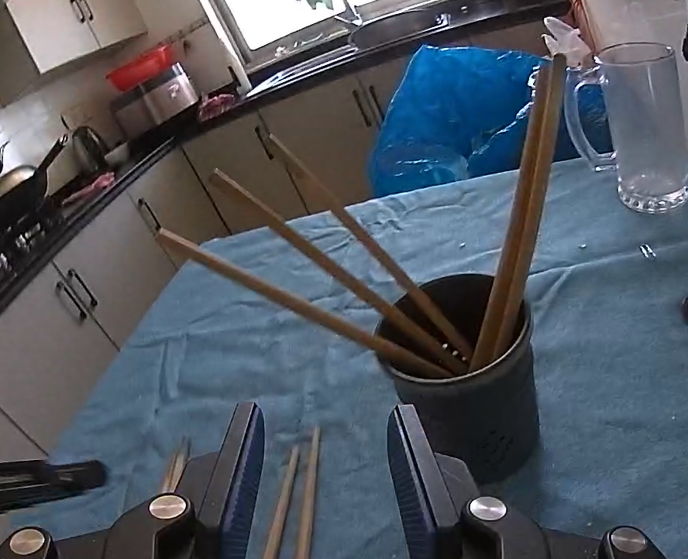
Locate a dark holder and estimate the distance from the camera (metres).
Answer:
(459,385), 0.202 metres

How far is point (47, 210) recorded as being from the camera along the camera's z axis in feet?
4.317

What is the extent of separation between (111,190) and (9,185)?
1.077ft

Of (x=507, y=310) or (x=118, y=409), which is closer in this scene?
(x=507, y=310)

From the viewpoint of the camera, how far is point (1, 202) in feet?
3.702

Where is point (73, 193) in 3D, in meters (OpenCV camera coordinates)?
(-0.968, -0.316, 1.496)

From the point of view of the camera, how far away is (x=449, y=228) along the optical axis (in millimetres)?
498

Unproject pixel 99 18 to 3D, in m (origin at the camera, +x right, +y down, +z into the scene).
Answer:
(-1.033, -1.140, 1.627)

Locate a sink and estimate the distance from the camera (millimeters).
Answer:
[392, 25], 1436 millimeters

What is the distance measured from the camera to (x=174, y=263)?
61.38 inches

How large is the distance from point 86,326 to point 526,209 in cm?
124.4

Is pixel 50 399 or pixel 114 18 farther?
pixel 114 18

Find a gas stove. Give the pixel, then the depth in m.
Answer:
(9, 246), 1.130 m

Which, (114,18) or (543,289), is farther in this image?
(114,18)

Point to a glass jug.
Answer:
[645,125]

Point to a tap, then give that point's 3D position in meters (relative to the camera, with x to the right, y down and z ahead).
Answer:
(349, 15), at (0.033, -1.039, 1.665)

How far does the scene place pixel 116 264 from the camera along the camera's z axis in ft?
4.276

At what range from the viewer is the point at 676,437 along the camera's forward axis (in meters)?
0.220

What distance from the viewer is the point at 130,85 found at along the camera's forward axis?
1812 millimetres

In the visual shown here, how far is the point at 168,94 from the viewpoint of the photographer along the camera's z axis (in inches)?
61.52

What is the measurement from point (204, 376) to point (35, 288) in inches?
34.23

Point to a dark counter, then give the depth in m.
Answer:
(159, 138), 1.664 m

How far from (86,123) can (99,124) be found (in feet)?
0.253
